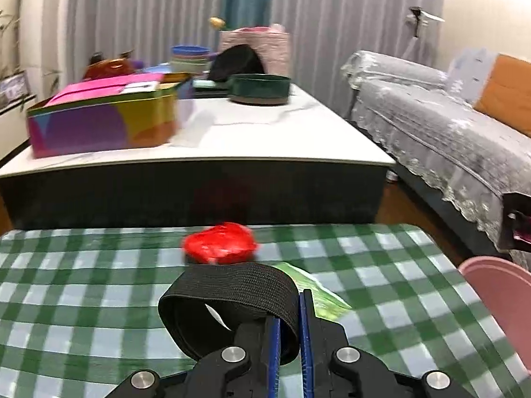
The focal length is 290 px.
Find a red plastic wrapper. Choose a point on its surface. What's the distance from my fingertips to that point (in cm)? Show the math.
Where the fingertips would meet: pixel (290, 301), depth: about 13.1 cm
Red plastic wrapper: pixel (224, 244), depth: about 30.7 cm
Forward = object depth - fingertip depth = 30.7 - 13.1 = 17.6 cm
Right of the fingertips: about -7.2 cm
Down from the fingertips: about -1.4 cm
Straight-line distance = sqrt(forward^2 + right^2 + down^2) = sqrt(17.6^2 + (-7.2)^2 + (-1.4)^2) = 19.1 cm
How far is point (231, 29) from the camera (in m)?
1.603
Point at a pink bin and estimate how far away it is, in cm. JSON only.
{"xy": [524, 308], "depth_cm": 40.2}
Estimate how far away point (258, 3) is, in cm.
156.3
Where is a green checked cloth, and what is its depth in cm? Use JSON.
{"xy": [55, 319], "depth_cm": 21.5}
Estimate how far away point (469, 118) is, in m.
0.921
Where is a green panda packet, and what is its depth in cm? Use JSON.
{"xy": [329, 306], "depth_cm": 28.2}
